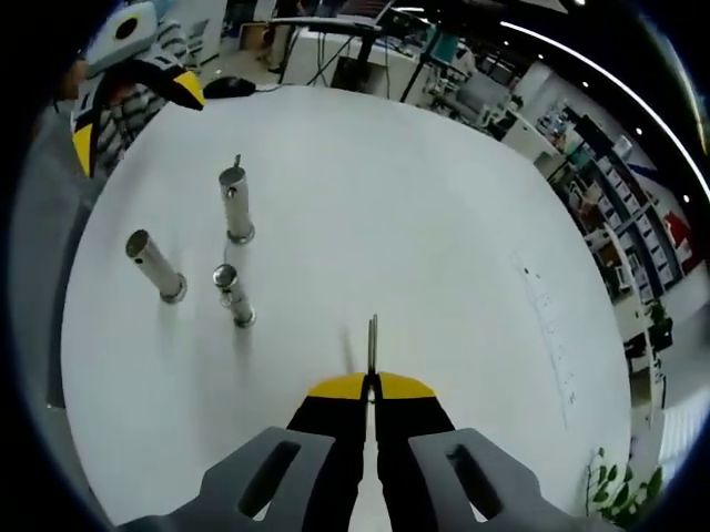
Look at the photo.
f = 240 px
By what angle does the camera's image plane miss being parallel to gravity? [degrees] 56 deg
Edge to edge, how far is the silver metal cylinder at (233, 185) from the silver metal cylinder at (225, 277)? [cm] 5.3 cm
